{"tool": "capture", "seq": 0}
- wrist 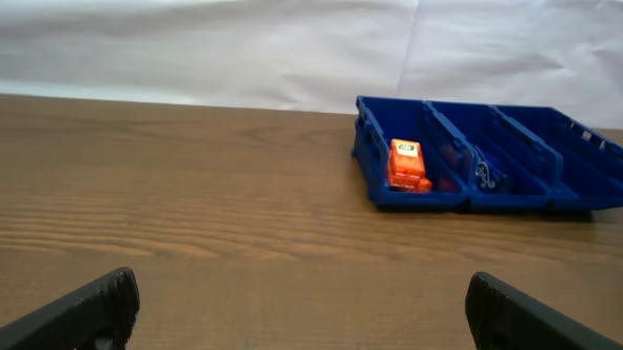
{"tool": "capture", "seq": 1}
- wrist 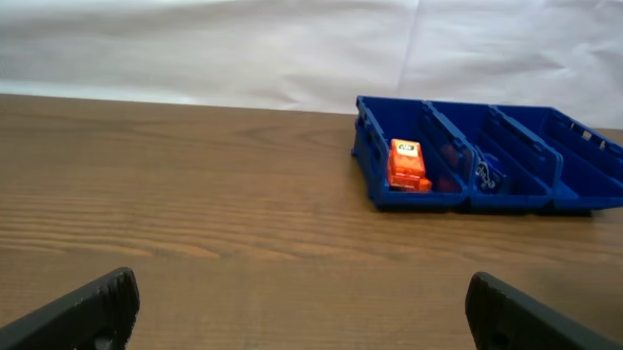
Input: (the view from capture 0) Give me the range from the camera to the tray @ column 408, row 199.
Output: 373mm or so.
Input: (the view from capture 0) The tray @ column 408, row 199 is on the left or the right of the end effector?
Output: From what I can see, right.
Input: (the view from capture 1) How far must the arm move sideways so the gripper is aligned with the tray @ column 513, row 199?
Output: Should be 228mm right.
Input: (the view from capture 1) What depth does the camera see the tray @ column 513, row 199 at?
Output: 381mm from the camera.
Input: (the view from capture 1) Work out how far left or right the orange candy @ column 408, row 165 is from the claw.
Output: 114mm right, roughly.
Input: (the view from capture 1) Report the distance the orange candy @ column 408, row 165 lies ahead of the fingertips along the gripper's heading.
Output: Looks like 298mm.
